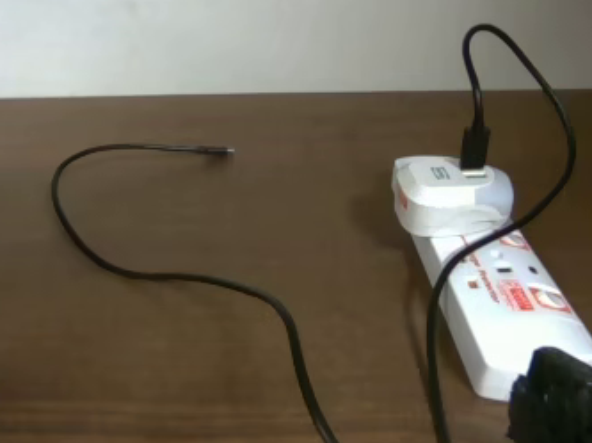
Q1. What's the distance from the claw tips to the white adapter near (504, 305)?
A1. 258 millimetres

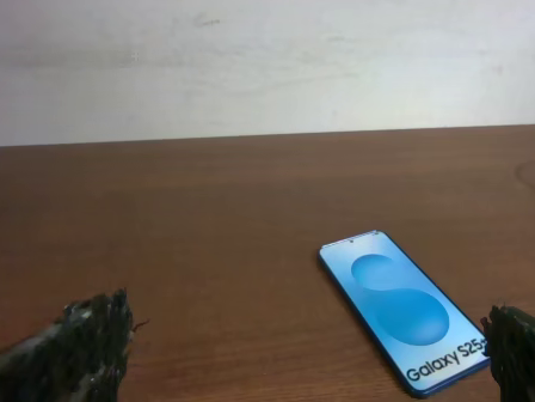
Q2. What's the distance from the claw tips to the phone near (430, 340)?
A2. 220 millimetres

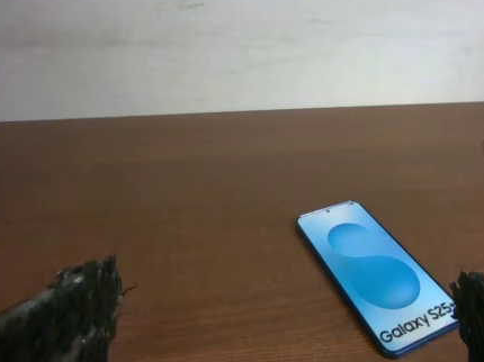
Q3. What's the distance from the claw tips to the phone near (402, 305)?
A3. 219 millimetres

